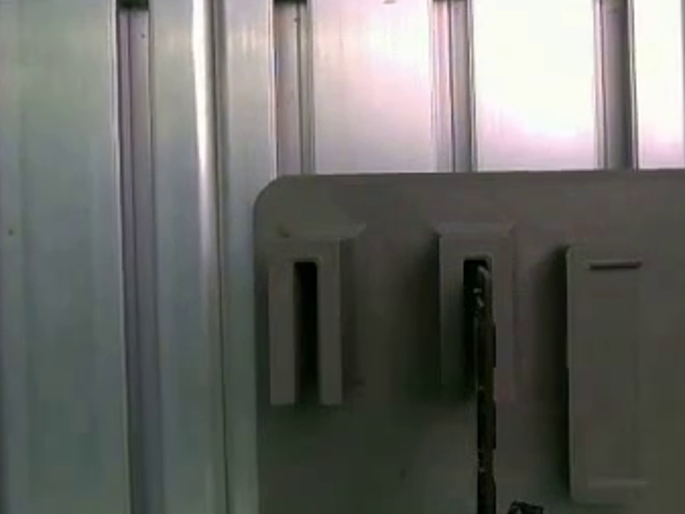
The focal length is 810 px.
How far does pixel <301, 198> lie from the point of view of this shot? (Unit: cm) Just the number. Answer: 19.4
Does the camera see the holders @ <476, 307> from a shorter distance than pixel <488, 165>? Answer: yes
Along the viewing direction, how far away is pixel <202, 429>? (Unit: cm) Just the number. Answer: 20.5
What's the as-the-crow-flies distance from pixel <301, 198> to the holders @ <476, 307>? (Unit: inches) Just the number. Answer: 2.0
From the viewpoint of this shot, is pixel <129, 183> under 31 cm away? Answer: yes
